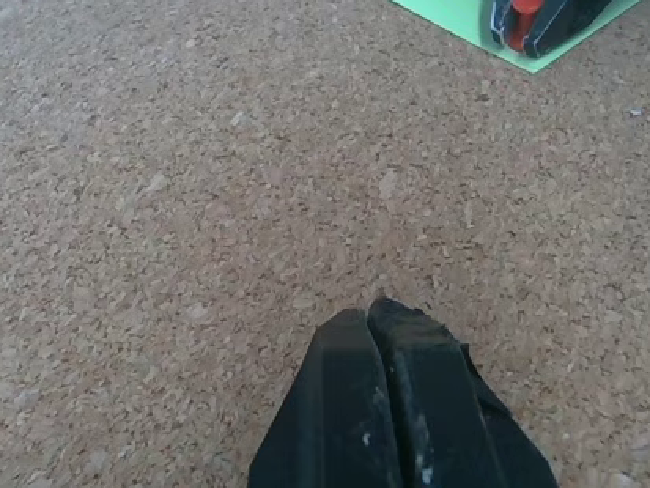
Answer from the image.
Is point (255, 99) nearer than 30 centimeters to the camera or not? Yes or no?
yes
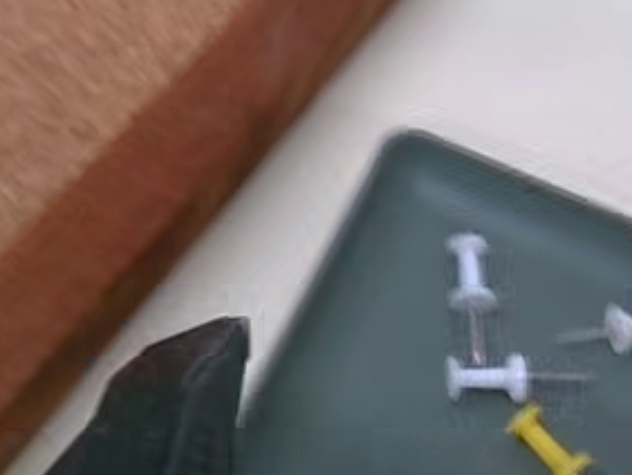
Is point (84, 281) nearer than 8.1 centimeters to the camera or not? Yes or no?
no
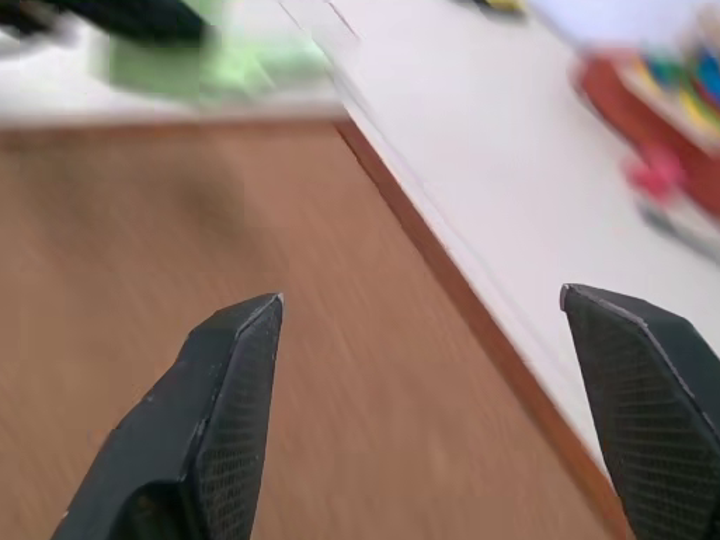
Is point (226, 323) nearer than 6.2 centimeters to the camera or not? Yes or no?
no
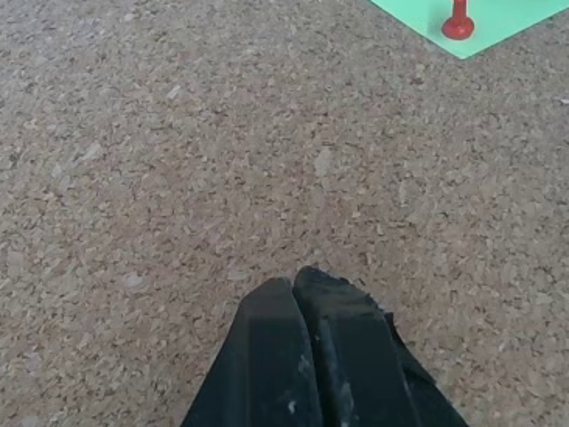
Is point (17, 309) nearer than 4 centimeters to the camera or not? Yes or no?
no
